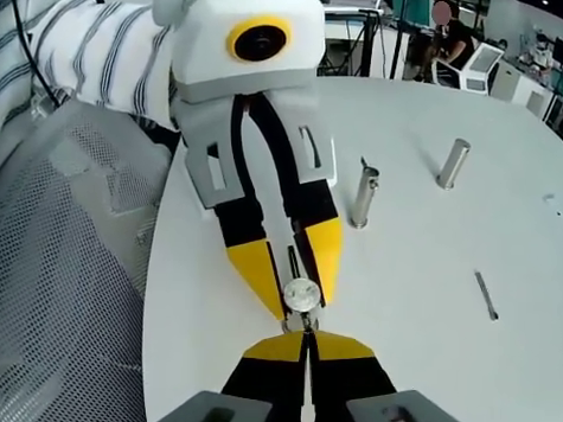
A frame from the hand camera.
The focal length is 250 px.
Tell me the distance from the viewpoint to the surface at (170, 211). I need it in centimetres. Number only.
25.5

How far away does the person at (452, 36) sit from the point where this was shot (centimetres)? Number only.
124.3

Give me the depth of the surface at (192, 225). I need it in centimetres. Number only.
24.1

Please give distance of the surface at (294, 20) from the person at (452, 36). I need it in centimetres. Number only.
216.7

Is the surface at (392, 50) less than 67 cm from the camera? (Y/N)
N

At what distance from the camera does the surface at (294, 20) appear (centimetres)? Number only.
8.2

